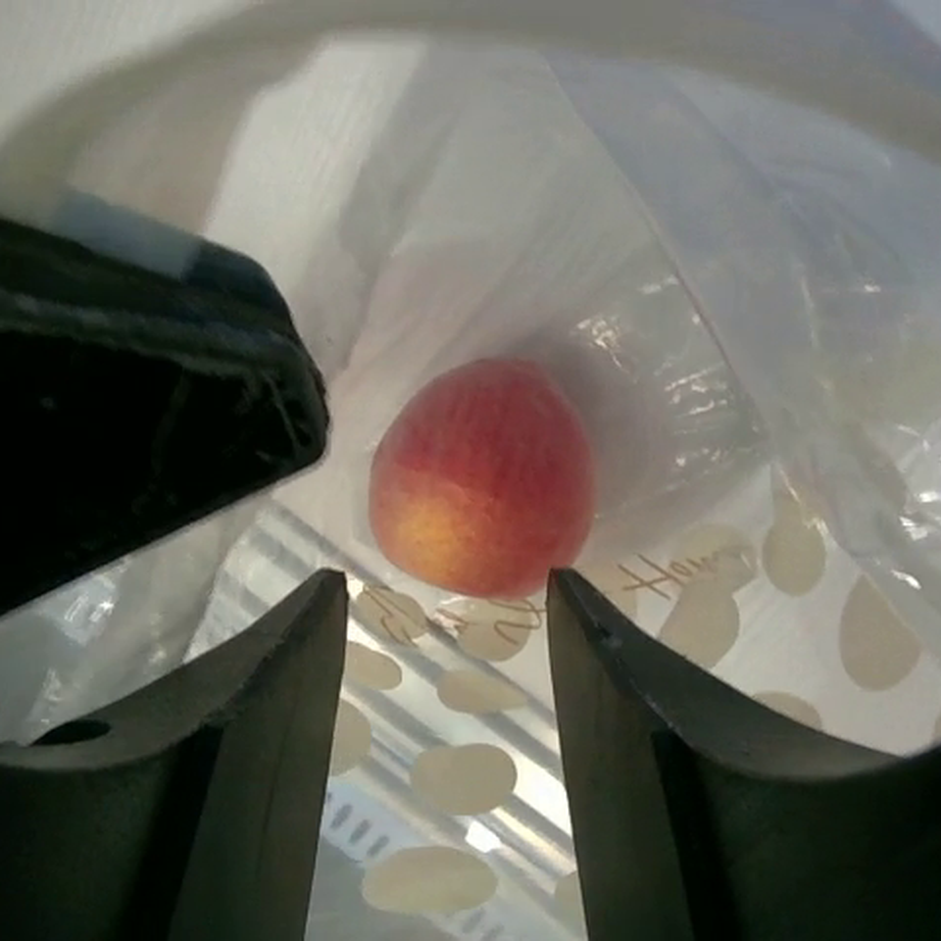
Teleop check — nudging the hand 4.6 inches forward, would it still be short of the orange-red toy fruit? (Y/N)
N

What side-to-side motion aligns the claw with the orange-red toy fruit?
0.4 inches right

